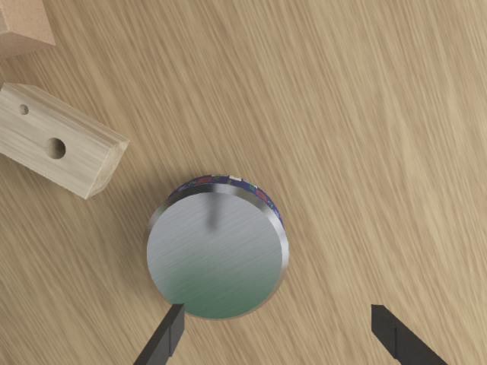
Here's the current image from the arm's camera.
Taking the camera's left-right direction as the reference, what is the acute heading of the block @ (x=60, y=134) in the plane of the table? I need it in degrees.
About 30 degrees
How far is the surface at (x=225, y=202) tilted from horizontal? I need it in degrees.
About 0 degrees
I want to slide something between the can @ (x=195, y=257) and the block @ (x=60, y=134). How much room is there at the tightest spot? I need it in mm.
About 38mm
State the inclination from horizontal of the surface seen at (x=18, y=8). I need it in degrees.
About 90 degrees
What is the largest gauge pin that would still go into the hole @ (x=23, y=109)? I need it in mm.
About 6mm
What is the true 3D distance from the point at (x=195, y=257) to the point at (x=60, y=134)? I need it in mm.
About 101mm
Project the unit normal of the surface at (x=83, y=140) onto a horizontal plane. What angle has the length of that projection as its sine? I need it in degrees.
About 0 degrees
